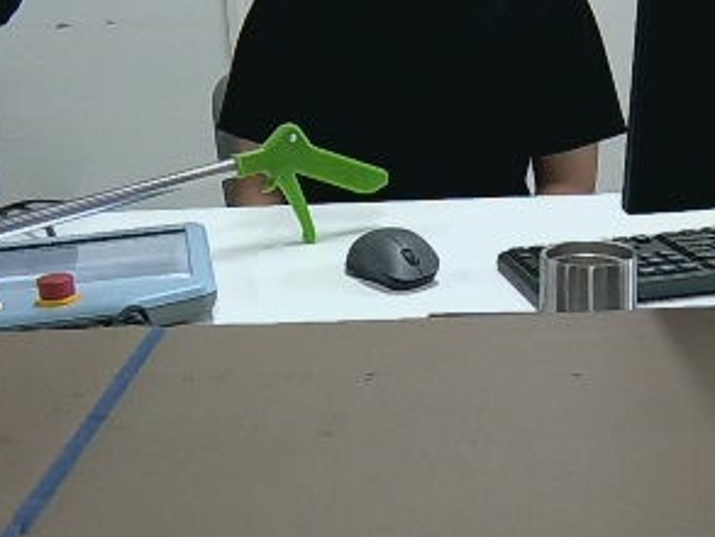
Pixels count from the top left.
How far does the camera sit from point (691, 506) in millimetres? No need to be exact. 410 mm
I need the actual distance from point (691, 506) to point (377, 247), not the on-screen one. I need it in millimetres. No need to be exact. 646 mm
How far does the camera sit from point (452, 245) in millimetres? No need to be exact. 1130 mm
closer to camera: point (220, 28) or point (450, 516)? point (450, 516)
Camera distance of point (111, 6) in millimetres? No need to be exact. 2501 mm
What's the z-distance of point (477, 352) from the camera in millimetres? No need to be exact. 573 mm
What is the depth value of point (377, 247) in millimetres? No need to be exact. 1038 mm
